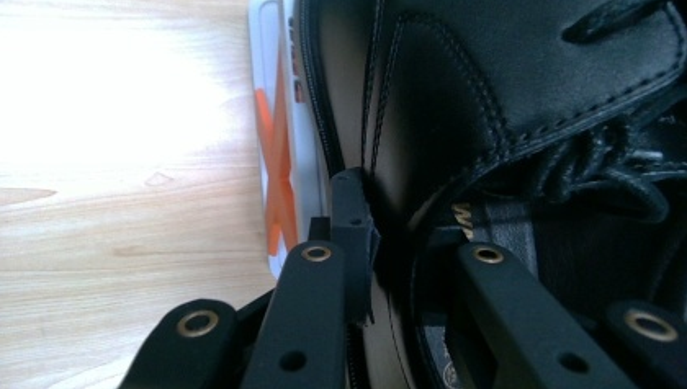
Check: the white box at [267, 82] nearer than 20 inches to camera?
Yes.
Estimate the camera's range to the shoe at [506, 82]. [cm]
7 centimeters.
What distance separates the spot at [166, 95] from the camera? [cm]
29 centimeters.
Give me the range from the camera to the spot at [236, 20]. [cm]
30 centimeters.
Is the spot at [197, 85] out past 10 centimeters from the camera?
Yes.
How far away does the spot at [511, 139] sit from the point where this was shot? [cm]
7 centimeters.
